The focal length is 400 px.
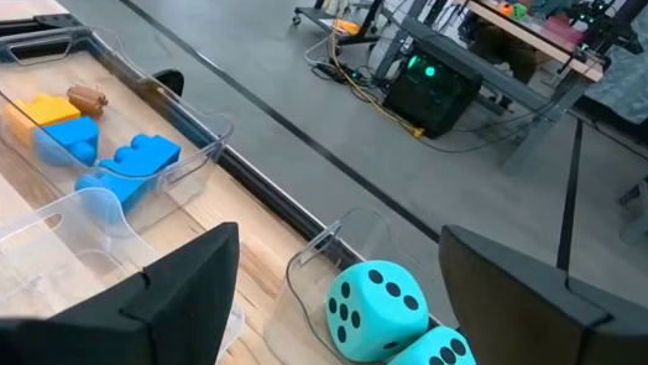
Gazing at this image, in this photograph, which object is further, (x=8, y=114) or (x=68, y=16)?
(x=68, y=16)

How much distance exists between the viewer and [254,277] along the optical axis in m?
0.465

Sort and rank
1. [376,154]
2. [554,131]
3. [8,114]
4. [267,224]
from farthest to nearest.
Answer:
[554,131], [376,154], [267,224], [8,114]

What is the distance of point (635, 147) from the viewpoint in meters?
4.780

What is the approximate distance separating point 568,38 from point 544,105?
45.0 cm

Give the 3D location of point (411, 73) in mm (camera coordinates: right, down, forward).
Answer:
(611, -769, 2855)

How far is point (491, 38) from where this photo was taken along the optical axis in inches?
113.03

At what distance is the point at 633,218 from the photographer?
129.21 inches

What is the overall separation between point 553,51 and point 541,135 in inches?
23.19

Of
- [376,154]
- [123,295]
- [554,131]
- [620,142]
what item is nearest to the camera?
[123,295]

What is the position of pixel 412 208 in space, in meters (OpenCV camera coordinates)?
(0.476, 0.139, 2.223)

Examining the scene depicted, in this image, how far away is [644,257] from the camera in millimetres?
2861

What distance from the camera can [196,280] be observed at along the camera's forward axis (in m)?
0.075

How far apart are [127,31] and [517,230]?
2680 mm

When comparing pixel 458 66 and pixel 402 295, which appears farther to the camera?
pixel 458 66

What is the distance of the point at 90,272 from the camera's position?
38.9cm

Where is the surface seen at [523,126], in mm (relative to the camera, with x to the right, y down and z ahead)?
(1626, -457, 3354)

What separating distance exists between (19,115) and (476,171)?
9.190ft

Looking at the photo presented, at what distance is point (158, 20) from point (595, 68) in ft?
9.259

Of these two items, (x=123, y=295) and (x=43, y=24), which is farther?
(x=43, y=24)

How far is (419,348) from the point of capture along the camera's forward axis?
0.384 metres

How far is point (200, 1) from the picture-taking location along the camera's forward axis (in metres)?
3.140

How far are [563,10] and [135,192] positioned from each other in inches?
132.58
